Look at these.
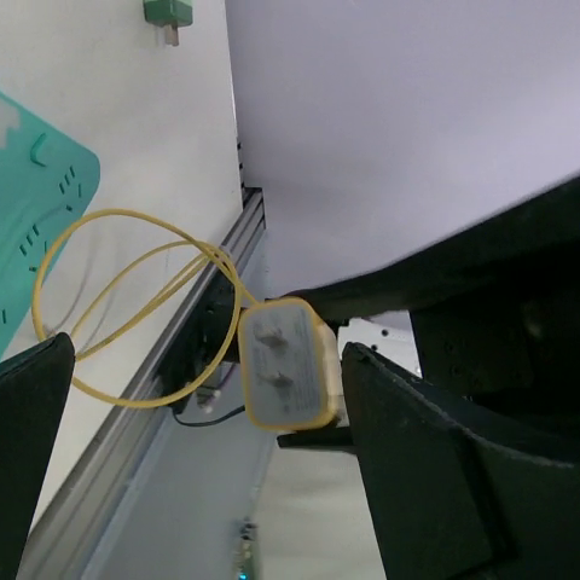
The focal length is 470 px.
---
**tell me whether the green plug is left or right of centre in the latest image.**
left

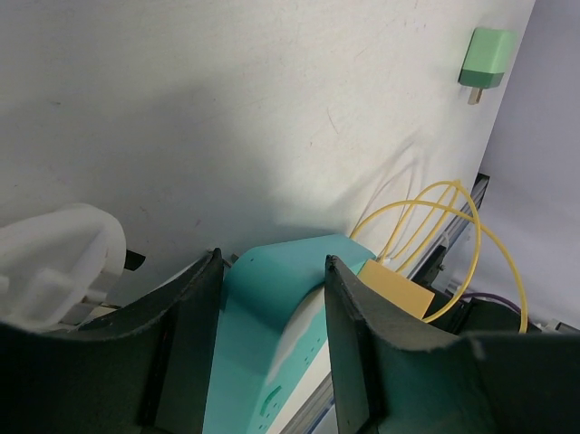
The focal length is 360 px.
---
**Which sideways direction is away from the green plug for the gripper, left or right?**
left

